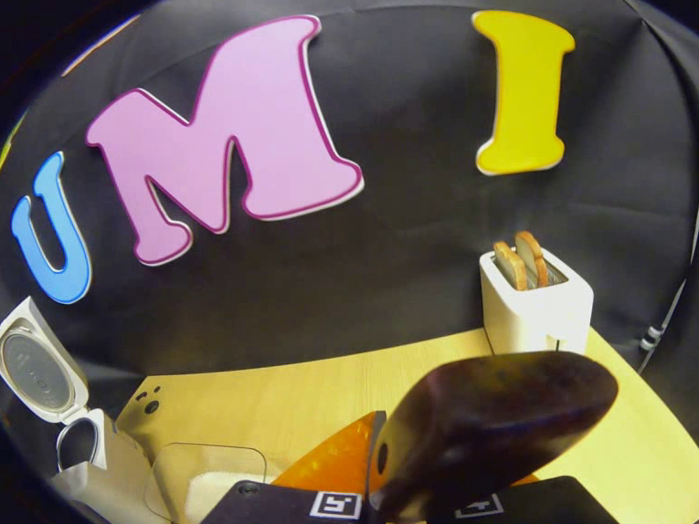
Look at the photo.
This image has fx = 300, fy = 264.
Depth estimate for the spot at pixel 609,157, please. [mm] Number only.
304
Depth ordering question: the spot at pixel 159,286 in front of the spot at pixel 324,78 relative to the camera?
No.
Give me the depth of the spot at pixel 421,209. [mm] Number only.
392
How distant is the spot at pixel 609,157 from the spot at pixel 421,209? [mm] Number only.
344
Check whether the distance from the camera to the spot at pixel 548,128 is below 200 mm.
No.
